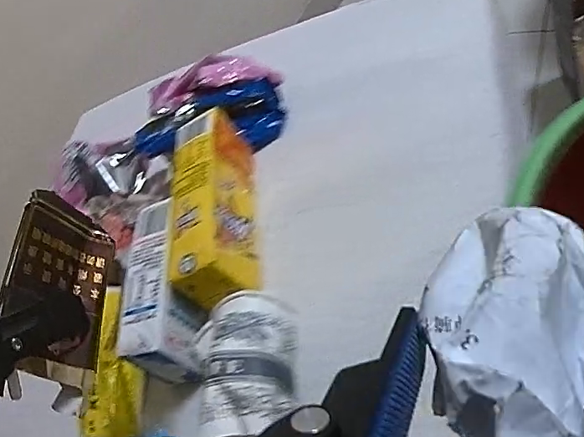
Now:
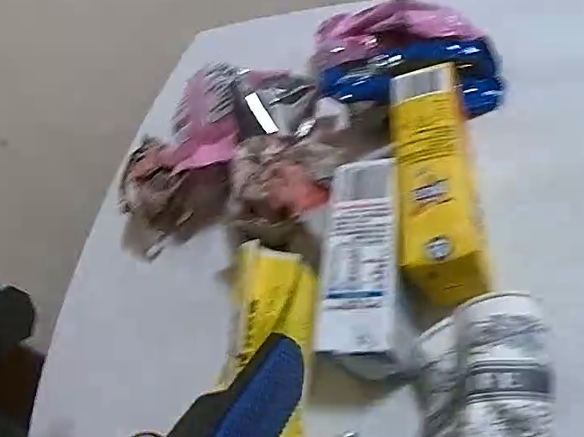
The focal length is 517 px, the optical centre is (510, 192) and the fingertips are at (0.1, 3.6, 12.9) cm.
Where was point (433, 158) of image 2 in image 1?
[193, 190]
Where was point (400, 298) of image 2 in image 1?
[172, 309]
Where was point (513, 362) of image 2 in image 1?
[236, 351]
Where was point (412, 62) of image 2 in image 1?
[198, 111]
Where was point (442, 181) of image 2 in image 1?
[194, 208]
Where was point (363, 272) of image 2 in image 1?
[146, 291]
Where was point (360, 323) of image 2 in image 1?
[142, 332]
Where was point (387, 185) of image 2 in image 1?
[167, 219]
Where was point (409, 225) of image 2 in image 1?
[173, 248]
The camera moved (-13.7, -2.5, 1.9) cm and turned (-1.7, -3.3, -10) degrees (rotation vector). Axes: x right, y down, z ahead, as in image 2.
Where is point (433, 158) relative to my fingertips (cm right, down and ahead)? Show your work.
In image 1: (193, 190)
Lens distortion: too large to triangulate
Depth: about 26.6 cm
Right of the camera = (x - centre x) * depth / focal length = (433 - 510) * 26.6 / 517 = -4.0 cm
Down from the camera = (y - centre y) * depth / focal length = (158 - 192) * 26.6 / 517 = -1.7 cm
Offset = (right, down, depth) - fingertips = (-4.0, -1.7, 26.6) - (0.1, 3.6, 12.9) = (-4.1, -5.3, 13.7) cm
Between the fingers? no
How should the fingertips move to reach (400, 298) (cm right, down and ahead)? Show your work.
In image 1: (172, 309)
Lens distortion: too large to triangulate
Depth: about 24.4 cm
Right of the camera: about -5.4 cm
Down from the camera: about 5.2 cm
Offset = (right, down, depth) - fingertips = (-5.4, 5.2, 24.4) - (0.1, 3.6, 12.9) = (-5.5, 1.6, 11.5) cm
Between the fingers? no
